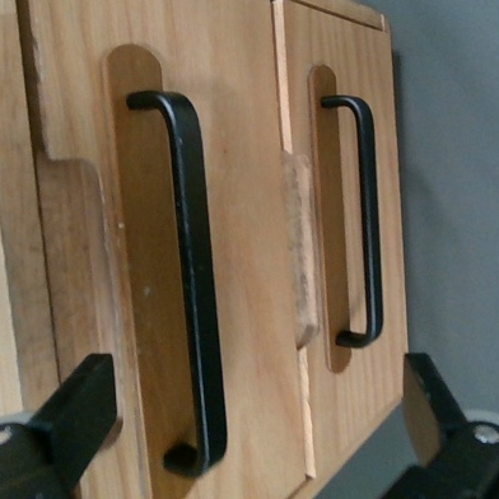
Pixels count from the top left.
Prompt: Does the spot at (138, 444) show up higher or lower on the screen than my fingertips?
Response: Lower.

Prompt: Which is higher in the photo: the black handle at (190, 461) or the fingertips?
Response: The fingertips.

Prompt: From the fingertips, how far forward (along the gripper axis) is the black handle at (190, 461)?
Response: Approx. 46 mm.

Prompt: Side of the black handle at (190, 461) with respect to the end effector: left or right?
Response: Left.

